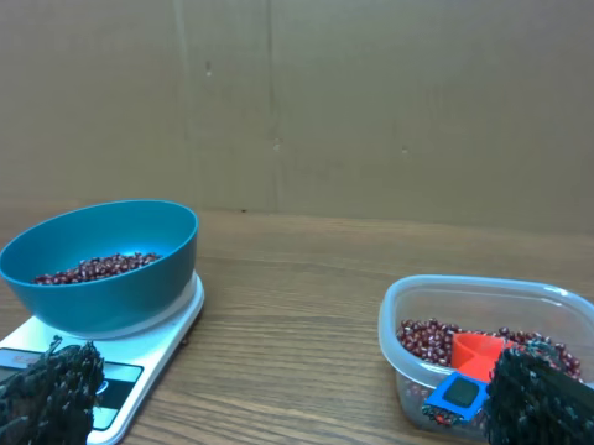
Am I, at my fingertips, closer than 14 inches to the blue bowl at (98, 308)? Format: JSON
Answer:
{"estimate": true}
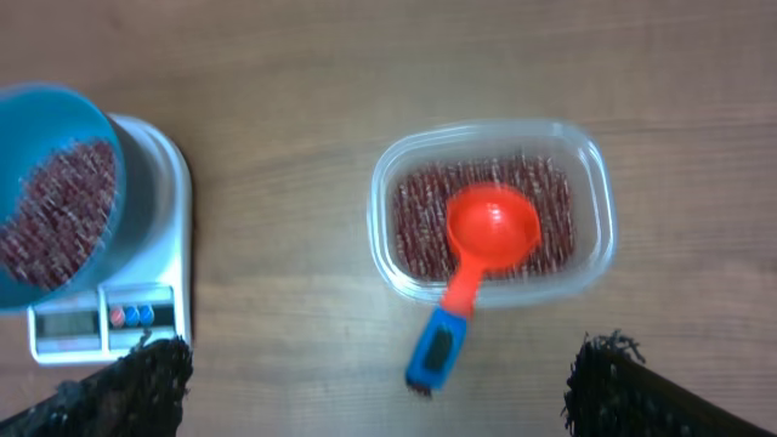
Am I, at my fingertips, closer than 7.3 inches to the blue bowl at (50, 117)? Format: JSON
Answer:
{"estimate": false}
